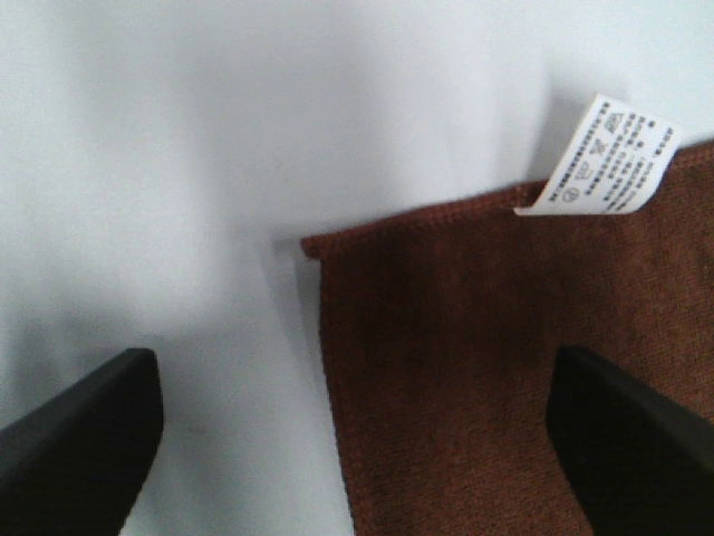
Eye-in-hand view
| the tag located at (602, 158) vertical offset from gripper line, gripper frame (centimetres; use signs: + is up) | 4.6 |
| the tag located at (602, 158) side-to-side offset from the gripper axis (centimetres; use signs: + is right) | 5.7 |
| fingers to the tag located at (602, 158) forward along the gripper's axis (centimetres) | 2.2 |
